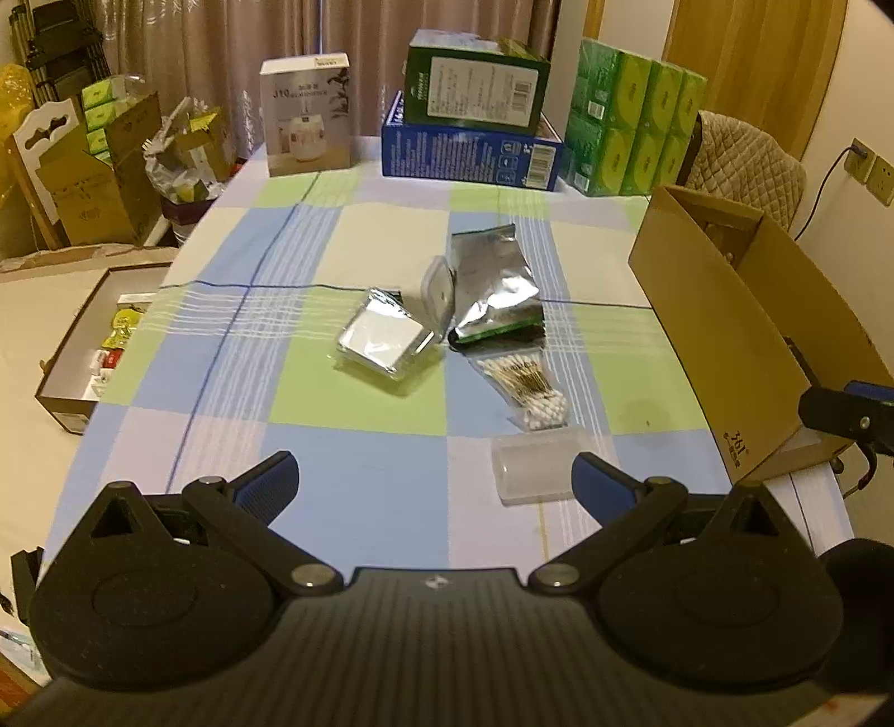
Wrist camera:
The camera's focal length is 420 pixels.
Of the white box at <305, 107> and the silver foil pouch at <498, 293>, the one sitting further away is the white box.
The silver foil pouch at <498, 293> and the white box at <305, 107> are 426 millimetres apart.
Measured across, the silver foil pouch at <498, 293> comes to 77 millimetres.
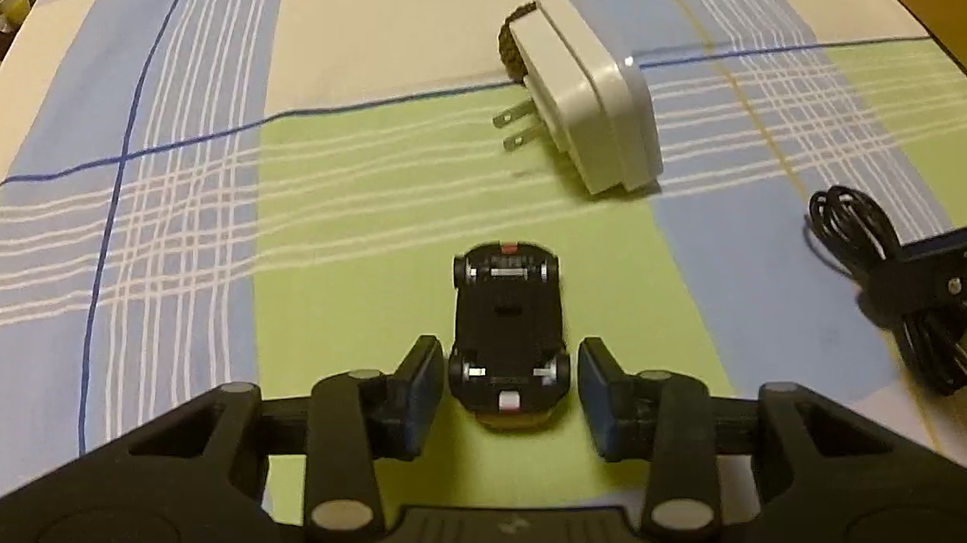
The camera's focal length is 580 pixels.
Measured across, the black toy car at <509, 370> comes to 29 millimetres.
